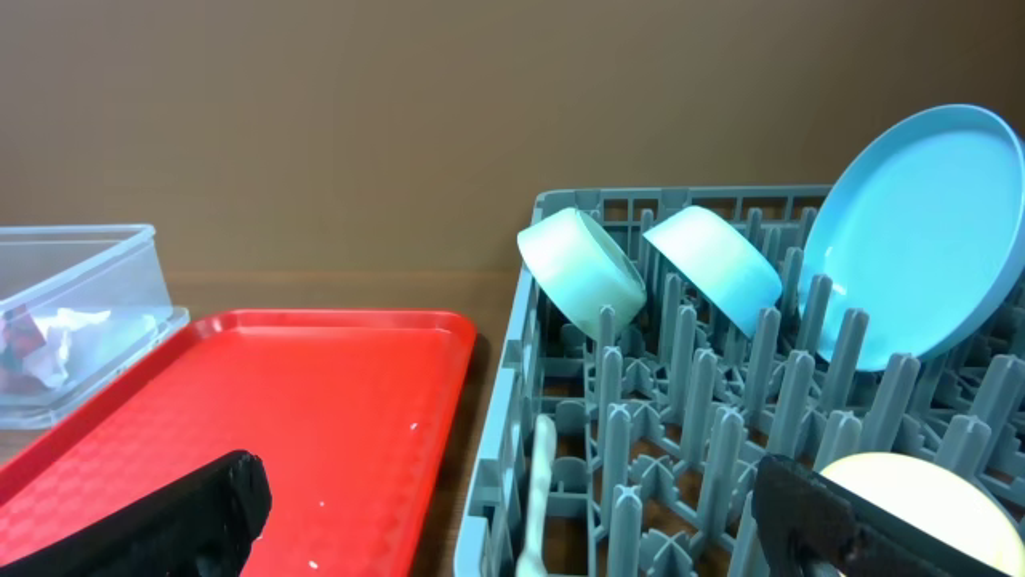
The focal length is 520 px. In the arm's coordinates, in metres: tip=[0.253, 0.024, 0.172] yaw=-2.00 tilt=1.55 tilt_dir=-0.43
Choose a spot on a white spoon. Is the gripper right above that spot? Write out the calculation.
White spoon: at (542, 480)
Where the gripper would land: below the image
Offset right in the image ~ 0.012 m
Offset up in the image ~ 0.152 m
Image right, in the arm's axes = (cos(yaw), sin(yaw)) = (cos(-2.00), sin(-2.00)) = (-0.416, -0.909)
Image up, in the arm's axes = (-sin(yaw), cos(yaw)) = (0.909, -0.416)
Move = offset right * image right + offset up * image up = 0.012 * (-0.416, -0.909) + 0.152 * (0.909, -0.416) = (0.133, -0.074) m
Target = tip + move = (0.253, 0.024) + (0.133, -0.074) = (0.386, -0.050) m
Distance to move = sqrt(0.133**2 + (-0.074)**2) = 0.152 m
Lined up (within 0.02 m)? 0.152 >= 0.02, so no
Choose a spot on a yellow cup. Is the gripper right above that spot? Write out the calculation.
Yellow cup: at (913, 505)
Where the gripper would land: below the image
Offset right in the image ~ 0.125 m
Offset up in the image ~ 0.046 m
Image right, in the arm's axes = (cos(yaw), sin(yaw)) = (cos(-2.00), sin(-2.00)) = (-0.416, -0.909)
Image up, in the arm's axes = (-sin(yaw), cos(yaw)) = (0.909, -0.416)
Move = offset right * image right + offset up * image up = 0.125 * (-0.416, -0.909) + 0.046 * (0.909, -0.416) = (-0.010, -0.133) m
Target = tip + move = (0.253, 0.024) + (-0.010, -0.133) = (0.243, -0.109) m
Distance to move = sqrt((-0.010)**2 + (-0.133)**2) = 0.133 m
Lined up (within 0.02 m)? 0.133 >= 0.02, so no
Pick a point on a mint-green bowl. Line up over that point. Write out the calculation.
Mint-green bowl: at (580, 268)
Where the gripper would land: below the image
Offset right in the image ~ 0.047 m
Offset up in the image ~ 0.270 m
Image right, in the arm's axes = (cos(yaw), sin(yaw)) = (cos(-2.00), sin(-2.00)) = (-0.416, -0.909)
Image up, in the arm's axes = (-sin(yaw), cos(yaw)) = (0.909, -0.416)
Move = offset right * image right + offset up * image up = 0.047 * (-0.416, -0.909) + 0.270 * (0.909, -0.416) = (0.226, -0.155) m
Target = tip + move = (0.253, 0.024) + (0.226, -0.155) = (0.479, -0.131) m
Distance to move = sqrt(0.226**2 + (-0.155)**2) = 0.274 m
Lined up already (within 0.02 m)? 0.274 >= 0.02, so no
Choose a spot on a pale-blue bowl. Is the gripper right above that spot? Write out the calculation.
Pale-blue bowl: at (715, 263)
Where the gripper would land: below the image
Offset right in the image ~ 0.143 m
Offset up in the image ~ 0.270 m
Image right, in the arm's axes = (cos(yaw), sin(yaw)) = (cos(-2.00), sin(-2.00)) = (-0.416, -0.909)
Image up, in the arm's axes = (-sin(yaw), cos(yaw)) = (0.909, -0.416)
Move = offset right * image right + offset up * image up = 0.143 * (-0.416, -0.909) + 0.270 * (0.909, -0.416) = (0.186, -0.242) m
Target = tip + move = (0.253, 0.024) + (0.186, -0.242) = (0.439, -0.218) m
Distance to move = sqrt(0.186**2 + (-0.242)**2) = 0.305 m
Lined up (within 0.02 m)? 0.305 >= 0.02, so no
